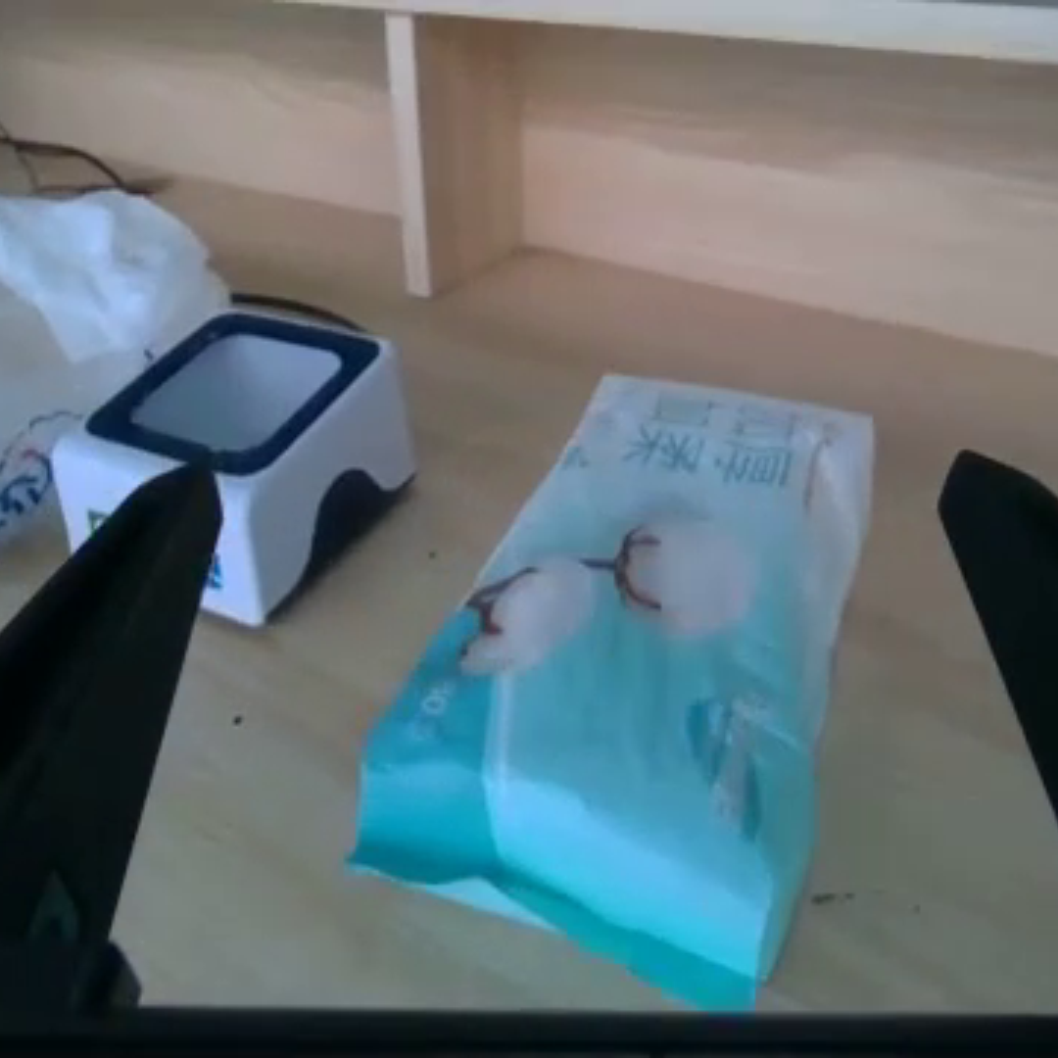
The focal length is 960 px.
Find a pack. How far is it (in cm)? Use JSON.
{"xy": [627, 692], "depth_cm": 24.5}
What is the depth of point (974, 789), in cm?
29.5
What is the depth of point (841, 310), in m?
0.56
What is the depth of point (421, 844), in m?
0.24
